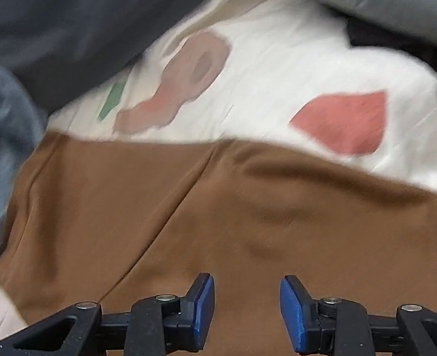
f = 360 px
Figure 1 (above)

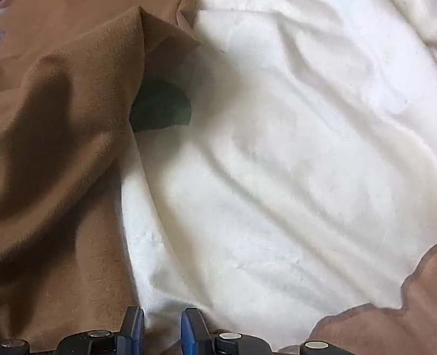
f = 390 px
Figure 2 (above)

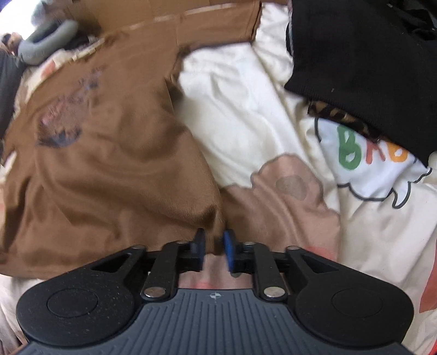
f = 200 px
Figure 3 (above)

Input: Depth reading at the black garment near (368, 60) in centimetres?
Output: 15
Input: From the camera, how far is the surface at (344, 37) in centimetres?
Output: 15
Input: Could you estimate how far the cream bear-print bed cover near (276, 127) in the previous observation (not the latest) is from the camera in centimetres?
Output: 20
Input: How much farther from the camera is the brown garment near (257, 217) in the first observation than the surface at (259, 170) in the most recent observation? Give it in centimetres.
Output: 6
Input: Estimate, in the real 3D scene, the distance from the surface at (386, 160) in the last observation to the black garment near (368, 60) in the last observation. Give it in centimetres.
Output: 12
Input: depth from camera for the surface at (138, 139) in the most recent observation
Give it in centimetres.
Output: 18
